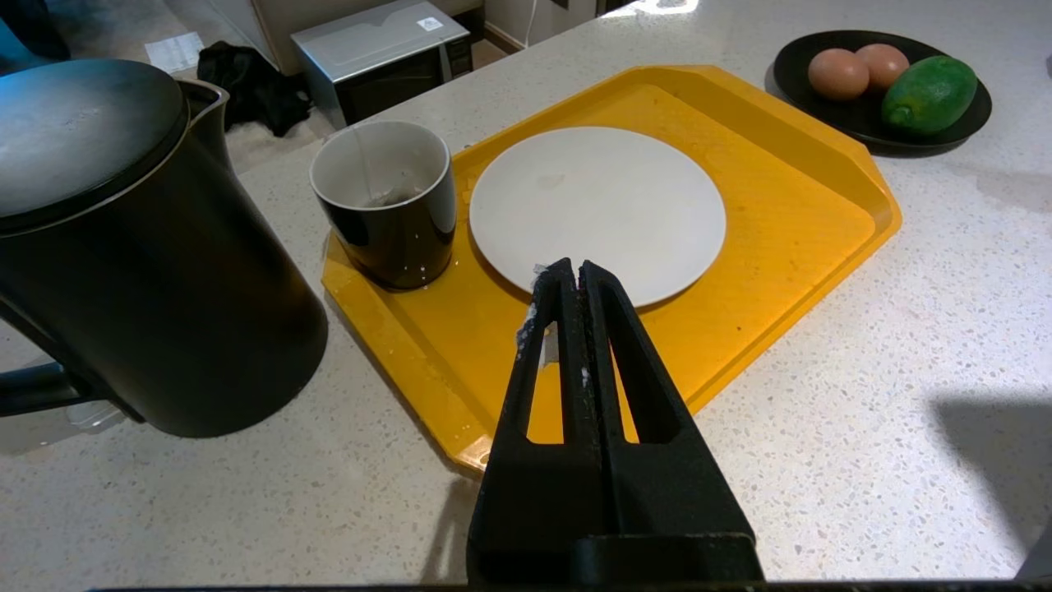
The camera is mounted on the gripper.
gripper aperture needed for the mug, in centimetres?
Approx. 8 centimetres

